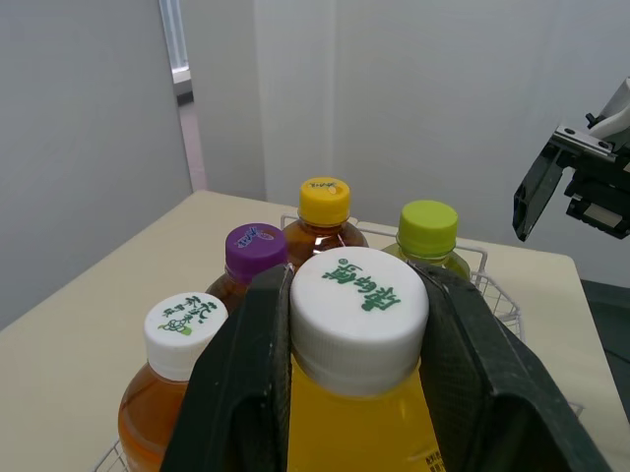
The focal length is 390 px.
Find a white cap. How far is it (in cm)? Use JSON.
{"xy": [359, 302], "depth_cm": 8.2}
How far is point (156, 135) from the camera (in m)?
0.832
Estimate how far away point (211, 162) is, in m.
0.997
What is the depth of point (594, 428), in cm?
39.0
